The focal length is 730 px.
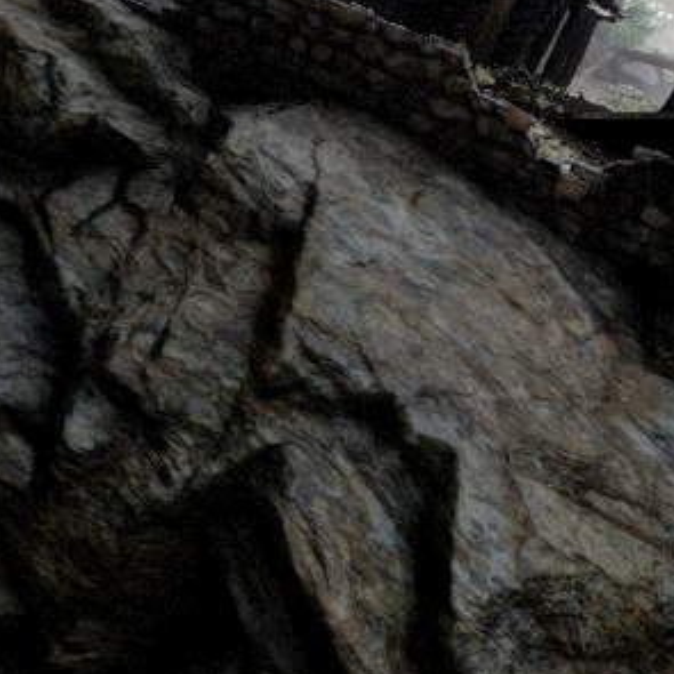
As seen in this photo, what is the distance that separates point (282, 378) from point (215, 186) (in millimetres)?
1648

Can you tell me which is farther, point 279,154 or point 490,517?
point 279,154

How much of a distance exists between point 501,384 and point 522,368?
0.76 ft

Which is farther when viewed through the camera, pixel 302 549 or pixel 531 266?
pixel 531 266

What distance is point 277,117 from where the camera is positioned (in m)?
5.38

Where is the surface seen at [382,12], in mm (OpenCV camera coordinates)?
(796, -5922, 13011)

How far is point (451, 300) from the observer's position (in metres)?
4.85

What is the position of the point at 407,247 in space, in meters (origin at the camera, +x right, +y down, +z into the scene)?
(0.45, -0.62, 4.98)

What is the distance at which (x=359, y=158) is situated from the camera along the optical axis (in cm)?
538

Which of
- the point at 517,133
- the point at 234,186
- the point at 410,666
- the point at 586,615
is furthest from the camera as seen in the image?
the point at 517,133

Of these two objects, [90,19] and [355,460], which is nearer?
[355,460]

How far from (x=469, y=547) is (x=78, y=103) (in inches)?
157

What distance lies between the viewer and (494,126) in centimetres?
549

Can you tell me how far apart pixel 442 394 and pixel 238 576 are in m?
1.61

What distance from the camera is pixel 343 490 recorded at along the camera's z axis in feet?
13.9

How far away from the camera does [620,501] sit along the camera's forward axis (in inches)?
176

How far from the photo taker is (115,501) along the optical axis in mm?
4409

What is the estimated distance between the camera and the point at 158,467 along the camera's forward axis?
4331 millimetres

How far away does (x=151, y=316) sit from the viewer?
460cm

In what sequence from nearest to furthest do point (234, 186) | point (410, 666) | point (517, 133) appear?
1. point (410, 666)
2. point (234, 186)
3. point (517, 133)

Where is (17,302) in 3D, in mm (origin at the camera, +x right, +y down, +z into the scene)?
(-2277, -246, 4930)

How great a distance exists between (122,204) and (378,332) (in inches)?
84.0

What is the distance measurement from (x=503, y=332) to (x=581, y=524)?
4.01 ft
